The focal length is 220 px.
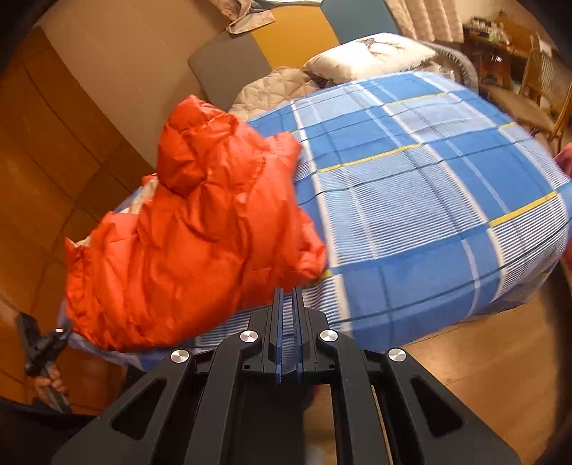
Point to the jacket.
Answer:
(193,233)

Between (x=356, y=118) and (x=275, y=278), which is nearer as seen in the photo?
(x=275, y=278)

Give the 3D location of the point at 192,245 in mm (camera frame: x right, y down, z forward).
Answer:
(-80, 4, 176)

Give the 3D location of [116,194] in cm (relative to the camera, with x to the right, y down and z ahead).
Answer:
(-123.2, -32.7, 122.3)

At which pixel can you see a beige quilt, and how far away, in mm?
(268, 89), 804 mm

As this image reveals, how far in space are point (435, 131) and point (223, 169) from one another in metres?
0.328

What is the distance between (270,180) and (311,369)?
15.2cm

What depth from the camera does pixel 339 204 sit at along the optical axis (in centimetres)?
25.9

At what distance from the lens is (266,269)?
0.175m

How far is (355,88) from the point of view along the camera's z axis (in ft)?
1.424

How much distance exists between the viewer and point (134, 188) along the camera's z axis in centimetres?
139.7

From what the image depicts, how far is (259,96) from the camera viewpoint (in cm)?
81.2

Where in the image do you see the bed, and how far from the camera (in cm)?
[429, 200], 20.5 cm

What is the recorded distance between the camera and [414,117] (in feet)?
0.993

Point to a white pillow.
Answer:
(371, 53)

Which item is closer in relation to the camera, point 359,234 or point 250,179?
point 250,179

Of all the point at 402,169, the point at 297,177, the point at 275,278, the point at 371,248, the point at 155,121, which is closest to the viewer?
the point at 275,278

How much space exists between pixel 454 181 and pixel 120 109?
6.472 ft

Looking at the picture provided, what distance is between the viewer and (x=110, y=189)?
1.172 m

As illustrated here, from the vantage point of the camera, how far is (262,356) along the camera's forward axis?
0.230 feet

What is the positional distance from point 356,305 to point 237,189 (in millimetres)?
141
